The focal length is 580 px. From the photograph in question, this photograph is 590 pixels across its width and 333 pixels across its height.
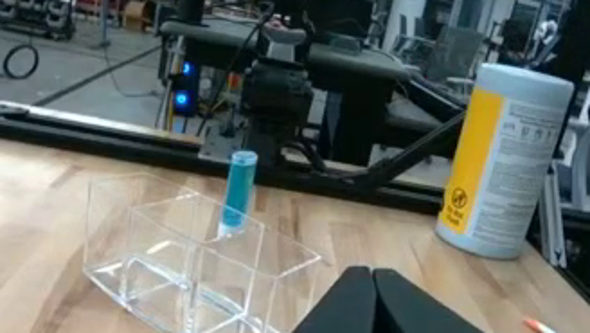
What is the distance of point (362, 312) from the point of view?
8.5 cm

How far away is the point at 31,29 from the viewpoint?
12.929ft

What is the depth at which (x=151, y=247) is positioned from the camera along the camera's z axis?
0.42m

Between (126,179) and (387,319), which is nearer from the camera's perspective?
(387,319)

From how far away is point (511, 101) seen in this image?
0.52 m

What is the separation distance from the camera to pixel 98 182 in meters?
0.49

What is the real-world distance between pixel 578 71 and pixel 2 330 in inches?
26.27

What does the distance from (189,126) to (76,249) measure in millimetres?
300

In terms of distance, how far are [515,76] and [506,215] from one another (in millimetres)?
125

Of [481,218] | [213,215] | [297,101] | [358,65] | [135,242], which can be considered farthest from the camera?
[358,65]

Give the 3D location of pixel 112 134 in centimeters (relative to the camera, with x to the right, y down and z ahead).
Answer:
(-18.2, -3.2, 59.1)

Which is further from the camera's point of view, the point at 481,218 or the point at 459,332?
the point at 481,218

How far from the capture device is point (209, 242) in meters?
0.43

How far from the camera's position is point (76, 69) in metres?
3.44

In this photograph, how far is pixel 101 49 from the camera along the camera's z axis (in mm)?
3749

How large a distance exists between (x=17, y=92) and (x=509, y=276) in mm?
2953

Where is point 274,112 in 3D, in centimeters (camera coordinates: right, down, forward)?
(-2.2, -5.8, 64.0)

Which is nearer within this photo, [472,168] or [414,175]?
[472,168]

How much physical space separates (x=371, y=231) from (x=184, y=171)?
188 mm

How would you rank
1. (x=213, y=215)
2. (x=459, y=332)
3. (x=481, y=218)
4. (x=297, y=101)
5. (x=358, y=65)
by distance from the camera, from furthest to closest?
1. (x=358, y=65)
2. (x=297, y=101)
3. (x=481, y=218)
4. (x=213, y=215)
5. (x=459, y=332)

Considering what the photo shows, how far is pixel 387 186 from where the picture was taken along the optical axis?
0.64 m

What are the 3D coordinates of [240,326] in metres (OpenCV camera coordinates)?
(-0.033, 0.098, 0.355)

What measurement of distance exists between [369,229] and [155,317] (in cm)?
22.5
